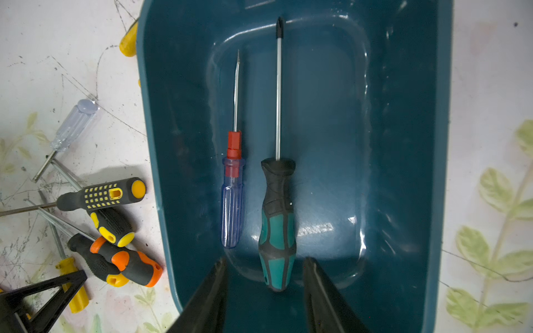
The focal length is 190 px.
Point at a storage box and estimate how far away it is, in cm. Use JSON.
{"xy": [178, 144], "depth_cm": 14.4}
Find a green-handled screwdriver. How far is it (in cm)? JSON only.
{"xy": [278, 219], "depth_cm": 15.2}
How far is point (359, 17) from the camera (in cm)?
13.8
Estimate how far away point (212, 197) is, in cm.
18.1
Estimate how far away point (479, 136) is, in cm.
13.9
